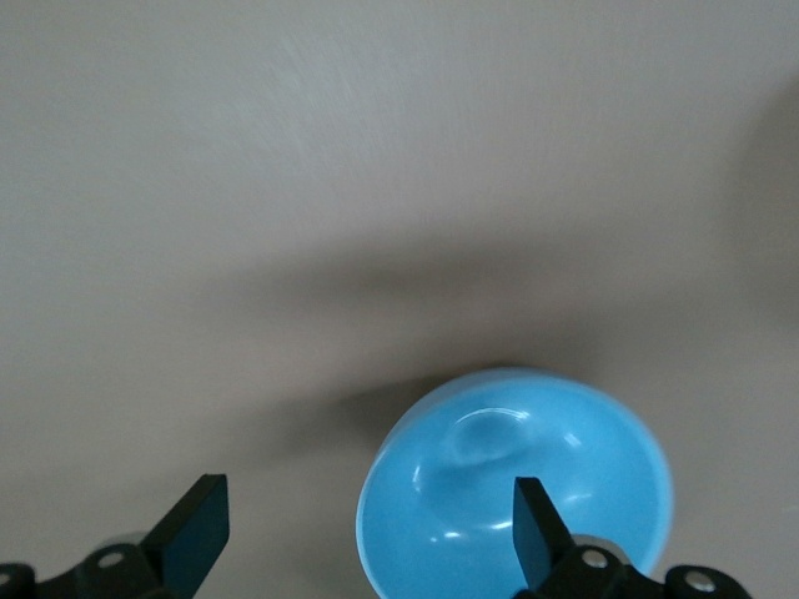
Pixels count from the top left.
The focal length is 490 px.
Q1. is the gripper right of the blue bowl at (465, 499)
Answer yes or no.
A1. no

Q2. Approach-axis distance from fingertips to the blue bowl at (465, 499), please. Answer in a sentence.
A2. Moving straight along its axis, the tool tip reaches the level of the blue bowl at (465, 499) after 8.8 centimetres.

